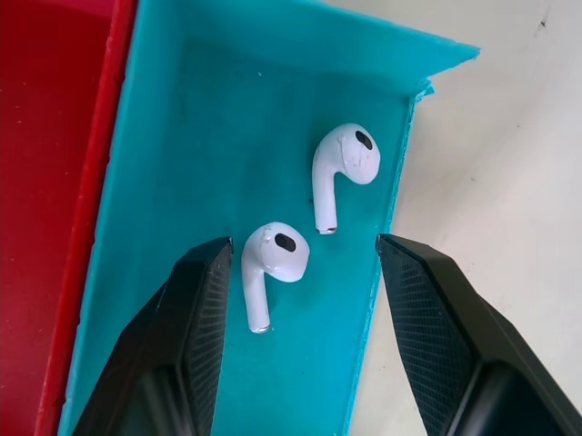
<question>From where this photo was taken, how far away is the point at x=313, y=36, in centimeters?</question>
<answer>Approximately 10.6 cm.</answer>
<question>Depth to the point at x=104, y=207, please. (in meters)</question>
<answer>Approximately 0.089 m.</answer>
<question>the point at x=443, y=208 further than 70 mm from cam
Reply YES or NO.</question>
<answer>YES.</answer>
